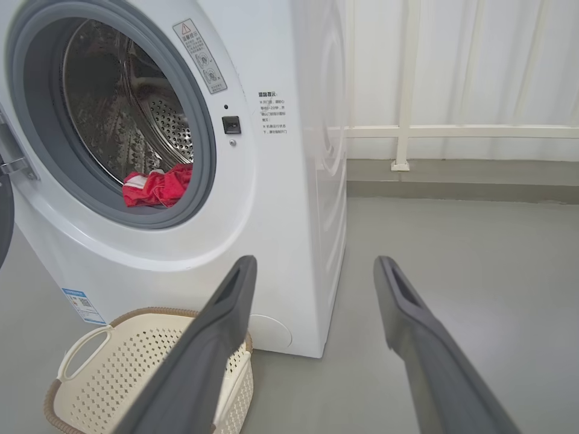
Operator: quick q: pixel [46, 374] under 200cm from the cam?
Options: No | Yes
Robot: Yes
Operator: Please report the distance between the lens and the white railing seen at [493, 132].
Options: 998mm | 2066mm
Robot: 998mm
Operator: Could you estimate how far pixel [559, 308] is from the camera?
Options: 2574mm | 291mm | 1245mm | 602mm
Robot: 602mm
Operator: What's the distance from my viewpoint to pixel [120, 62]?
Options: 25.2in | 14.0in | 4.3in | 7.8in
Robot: 25.2in
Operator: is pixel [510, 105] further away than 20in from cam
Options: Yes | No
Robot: Yes
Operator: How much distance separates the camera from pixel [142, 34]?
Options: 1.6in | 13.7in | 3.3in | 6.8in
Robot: 13.7in
